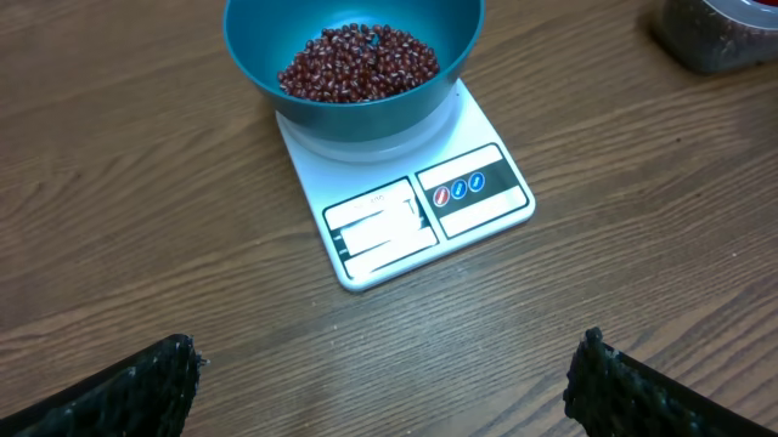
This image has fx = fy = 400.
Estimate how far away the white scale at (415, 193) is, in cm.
30.4
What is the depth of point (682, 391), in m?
0.067
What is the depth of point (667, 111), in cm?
33.3
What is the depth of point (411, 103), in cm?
23.2
